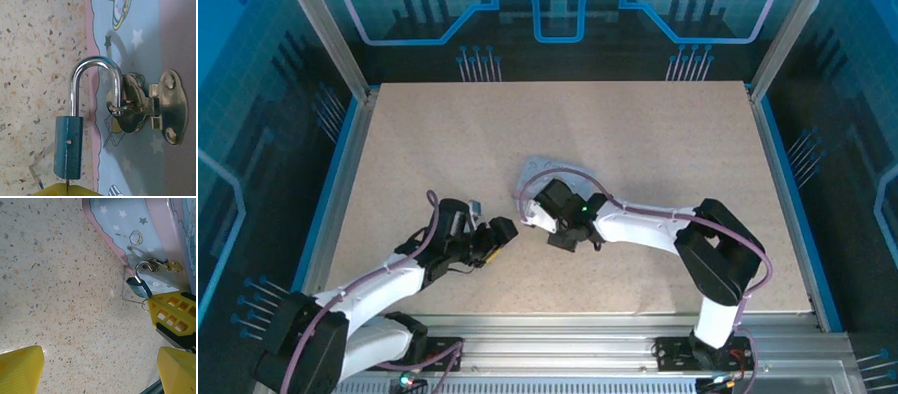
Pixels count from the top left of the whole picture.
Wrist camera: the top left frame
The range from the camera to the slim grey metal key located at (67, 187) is 3.3 inches.
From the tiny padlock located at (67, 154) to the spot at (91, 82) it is 2.0 inches.
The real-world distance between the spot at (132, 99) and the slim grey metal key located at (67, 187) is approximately 1.6 inches.
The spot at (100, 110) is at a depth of 4.6 inches.
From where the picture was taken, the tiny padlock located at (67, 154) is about 3.4 inches away.
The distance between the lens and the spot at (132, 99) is 3.3 inches.
